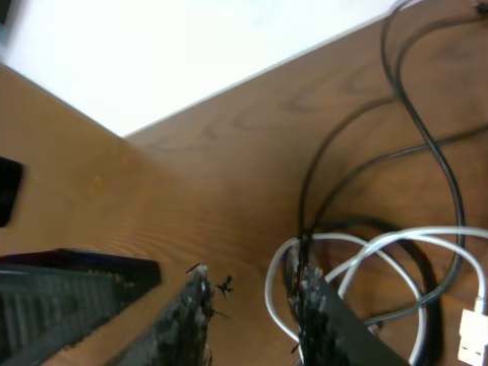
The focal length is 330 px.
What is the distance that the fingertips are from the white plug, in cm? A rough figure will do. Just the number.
15
